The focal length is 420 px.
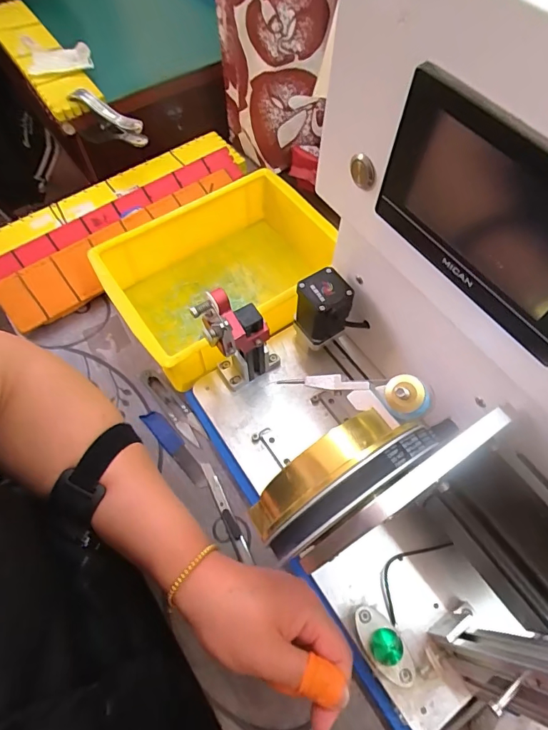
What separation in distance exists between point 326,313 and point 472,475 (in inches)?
7.03

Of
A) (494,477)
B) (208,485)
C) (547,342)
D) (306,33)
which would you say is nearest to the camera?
(547,342)

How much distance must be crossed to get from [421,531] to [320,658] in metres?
0.148

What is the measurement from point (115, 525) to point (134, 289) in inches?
12.63

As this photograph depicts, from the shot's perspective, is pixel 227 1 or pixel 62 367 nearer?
pixel 62 367

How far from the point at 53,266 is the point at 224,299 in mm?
299

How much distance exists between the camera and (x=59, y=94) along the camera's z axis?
652mm

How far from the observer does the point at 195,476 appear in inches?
16.83

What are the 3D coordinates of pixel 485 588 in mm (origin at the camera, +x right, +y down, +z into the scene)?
(174, 184, 349)

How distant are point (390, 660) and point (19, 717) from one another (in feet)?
0.778

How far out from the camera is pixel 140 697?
12.10 inches

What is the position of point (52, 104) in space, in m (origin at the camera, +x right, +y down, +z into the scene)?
(-0.323, -0.380, 0.618)

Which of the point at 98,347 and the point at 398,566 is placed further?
the point at 98,347

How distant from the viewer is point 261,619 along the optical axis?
0.271 metres

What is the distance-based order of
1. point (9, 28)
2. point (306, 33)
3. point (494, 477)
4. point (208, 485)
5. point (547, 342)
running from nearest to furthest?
point (547, 342), point (494, 477), point (208, 485), point (306, 33), point (9, 28)

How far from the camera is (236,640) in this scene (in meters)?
0.269

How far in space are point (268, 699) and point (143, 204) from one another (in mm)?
568

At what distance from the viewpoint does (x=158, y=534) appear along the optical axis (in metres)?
0.304

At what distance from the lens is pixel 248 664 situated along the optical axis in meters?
0.266

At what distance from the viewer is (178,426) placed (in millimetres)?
452

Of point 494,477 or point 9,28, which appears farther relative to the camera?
point 9,28

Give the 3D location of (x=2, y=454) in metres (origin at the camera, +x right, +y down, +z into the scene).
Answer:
(-0.198, 0.065, 0.309)

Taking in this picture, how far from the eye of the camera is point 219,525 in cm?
40.5
